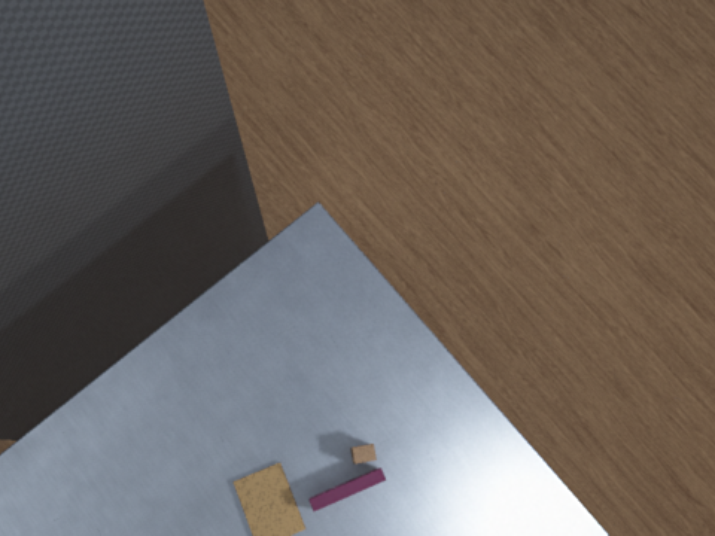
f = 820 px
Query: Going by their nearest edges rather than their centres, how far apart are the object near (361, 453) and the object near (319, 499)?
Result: 1 cm
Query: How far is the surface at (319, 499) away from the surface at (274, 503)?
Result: 7 cm
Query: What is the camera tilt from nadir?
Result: 13°
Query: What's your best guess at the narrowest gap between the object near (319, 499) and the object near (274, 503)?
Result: 2 cm
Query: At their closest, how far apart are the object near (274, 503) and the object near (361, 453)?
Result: 8 cm
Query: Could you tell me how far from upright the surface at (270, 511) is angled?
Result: 90°
